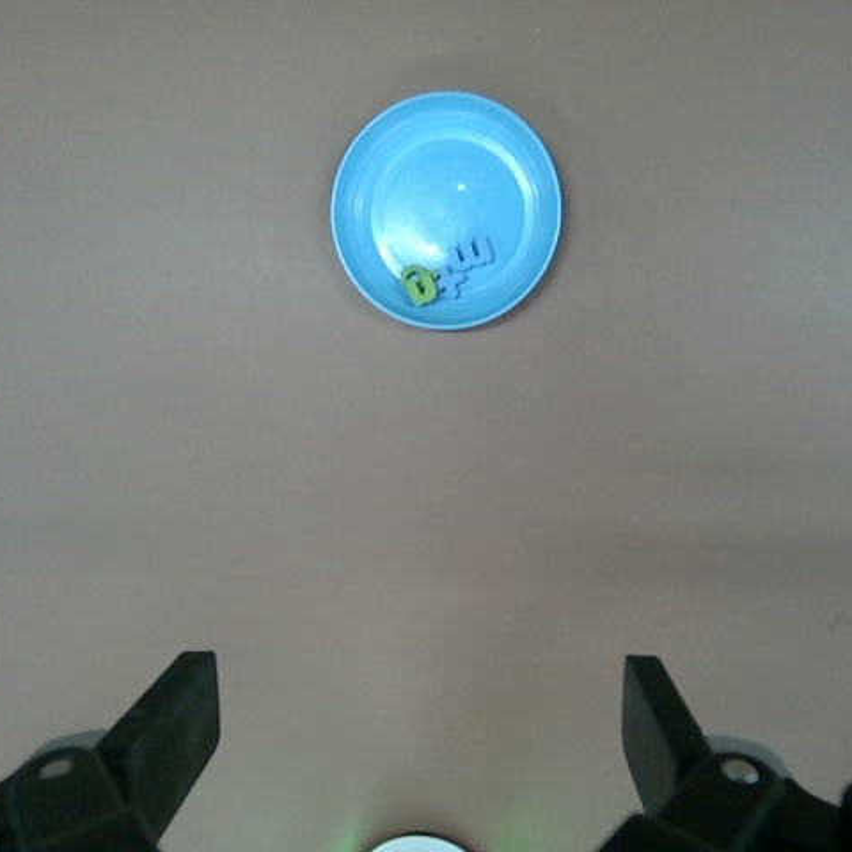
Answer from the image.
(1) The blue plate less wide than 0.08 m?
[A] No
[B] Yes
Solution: [A]
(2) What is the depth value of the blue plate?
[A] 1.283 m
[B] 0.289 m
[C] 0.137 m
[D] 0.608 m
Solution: [D]
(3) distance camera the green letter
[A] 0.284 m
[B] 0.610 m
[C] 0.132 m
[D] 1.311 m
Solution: [B]
